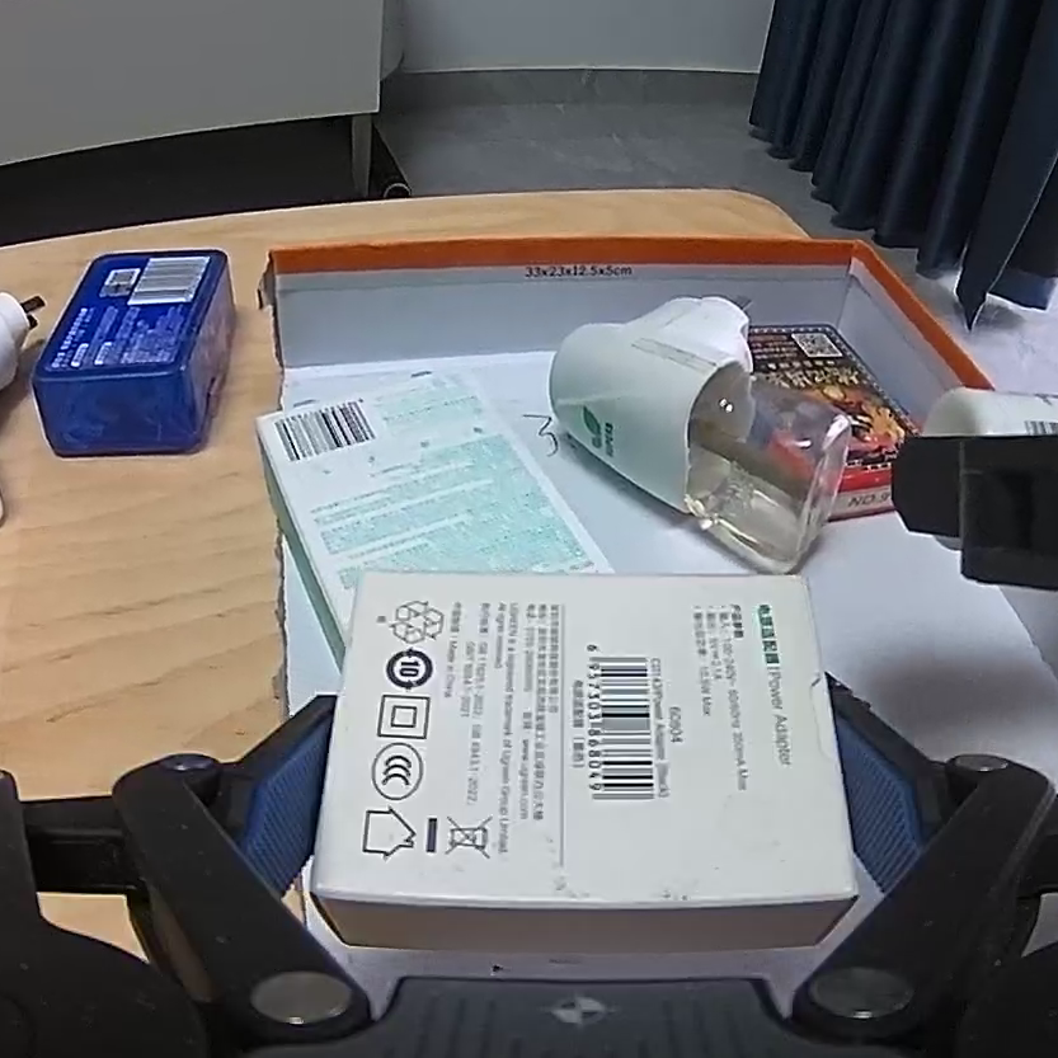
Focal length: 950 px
For someone being photographed and looking back at this camera, is the blue tin @ x=136, y=347 on their left or right?
=> right
Would turning the camera left swing it away from or toward the blue tin @ x=136, y=347?
=> toward
